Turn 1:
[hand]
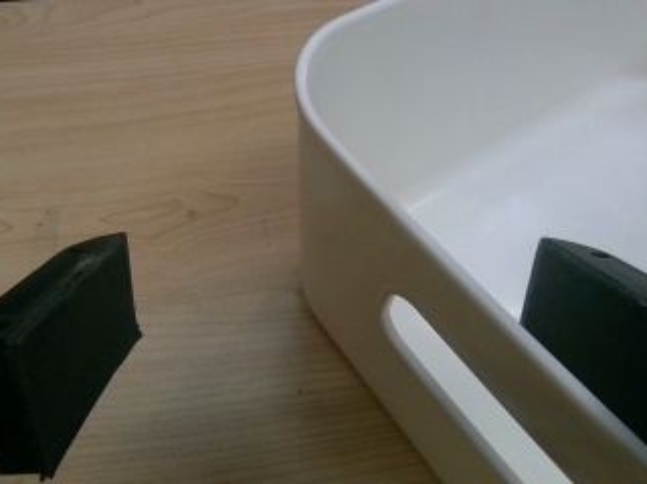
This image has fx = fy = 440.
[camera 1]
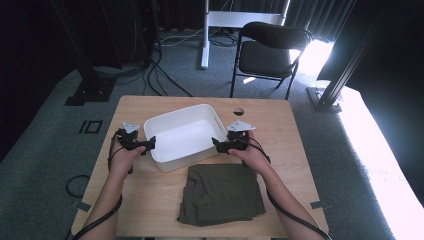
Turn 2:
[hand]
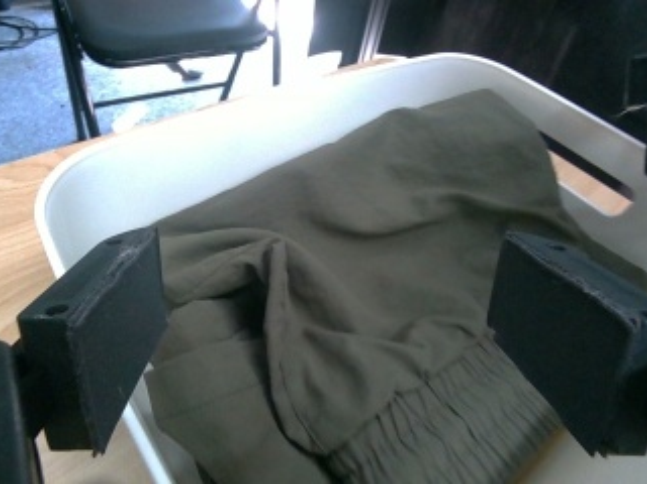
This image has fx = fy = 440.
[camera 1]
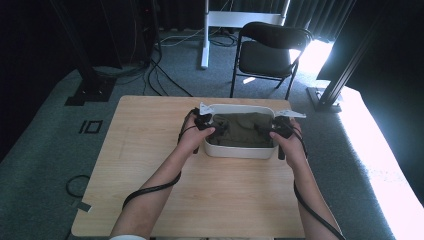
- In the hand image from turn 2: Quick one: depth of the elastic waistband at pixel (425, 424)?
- 6.8 inches
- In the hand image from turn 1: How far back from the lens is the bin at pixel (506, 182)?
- 8.7 inches
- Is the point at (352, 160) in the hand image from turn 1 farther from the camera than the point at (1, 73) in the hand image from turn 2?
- no
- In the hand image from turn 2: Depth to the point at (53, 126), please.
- 47.5 inches
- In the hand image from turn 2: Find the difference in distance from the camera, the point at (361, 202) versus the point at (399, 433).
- 3.3 inches
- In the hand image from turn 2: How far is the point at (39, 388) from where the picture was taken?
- 2.5 inches
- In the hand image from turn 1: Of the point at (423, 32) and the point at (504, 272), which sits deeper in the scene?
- the point at (504, 272)
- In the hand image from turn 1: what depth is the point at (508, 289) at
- 7.3 inches
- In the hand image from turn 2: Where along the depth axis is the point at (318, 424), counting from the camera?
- 6.5 inches
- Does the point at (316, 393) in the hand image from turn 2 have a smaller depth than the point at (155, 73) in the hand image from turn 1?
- yes
